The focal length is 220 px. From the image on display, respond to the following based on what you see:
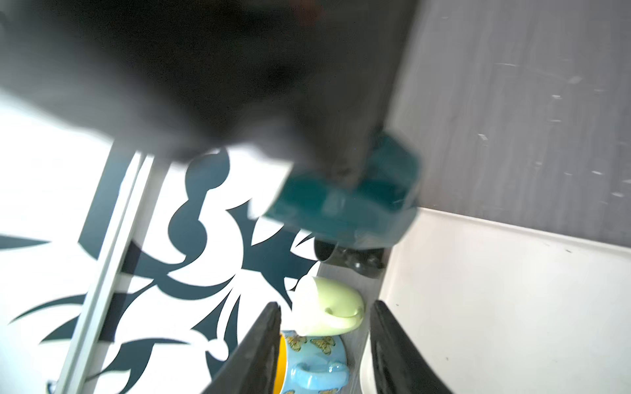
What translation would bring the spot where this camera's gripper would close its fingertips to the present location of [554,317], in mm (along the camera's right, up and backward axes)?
(198, -53, -95)

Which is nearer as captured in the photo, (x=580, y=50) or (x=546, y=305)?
(x=546, y=305)

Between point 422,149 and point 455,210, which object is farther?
point 422,149

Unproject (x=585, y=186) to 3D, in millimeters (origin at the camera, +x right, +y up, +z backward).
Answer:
(233, 1, -196)

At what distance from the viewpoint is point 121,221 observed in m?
0.393

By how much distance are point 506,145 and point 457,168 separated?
2.34 inches

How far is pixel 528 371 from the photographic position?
0.632ft

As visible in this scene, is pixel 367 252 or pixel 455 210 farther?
pixel 367 252

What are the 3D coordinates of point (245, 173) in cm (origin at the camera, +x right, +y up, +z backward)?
(-18.1, 3.1, -50.5)

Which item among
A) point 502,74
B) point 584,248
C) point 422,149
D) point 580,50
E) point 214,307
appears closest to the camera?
point 584,248

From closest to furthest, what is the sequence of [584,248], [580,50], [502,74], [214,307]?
[584,248]
[580,50]
[502,74]
[214,307]

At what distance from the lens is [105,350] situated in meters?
0.419

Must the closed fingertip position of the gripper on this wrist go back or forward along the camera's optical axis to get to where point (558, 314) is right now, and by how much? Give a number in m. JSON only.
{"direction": "forward", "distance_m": 0.093}

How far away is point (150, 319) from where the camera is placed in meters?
0.447

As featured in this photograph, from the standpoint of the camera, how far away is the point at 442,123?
13.75 inches

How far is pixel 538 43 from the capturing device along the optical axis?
0.261m

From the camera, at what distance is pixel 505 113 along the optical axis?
0.272 meters

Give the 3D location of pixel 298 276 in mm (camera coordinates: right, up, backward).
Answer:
(-65, -214, -573)

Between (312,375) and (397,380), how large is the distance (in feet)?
1.004

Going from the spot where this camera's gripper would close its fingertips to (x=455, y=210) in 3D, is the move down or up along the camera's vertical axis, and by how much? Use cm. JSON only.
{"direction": "up", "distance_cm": 2.4}

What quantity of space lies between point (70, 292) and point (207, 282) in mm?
213

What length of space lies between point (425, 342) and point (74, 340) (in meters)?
0.564

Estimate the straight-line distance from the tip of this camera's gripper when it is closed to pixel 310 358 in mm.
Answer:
316

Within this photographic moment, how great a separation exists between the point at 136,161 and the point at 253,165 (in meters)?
0.209

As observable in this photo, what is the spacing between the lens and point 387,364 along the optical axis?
2.87 inches

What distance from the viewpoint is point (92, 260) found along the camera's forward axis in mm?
398

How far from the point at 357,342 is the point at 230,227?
0.338 metres
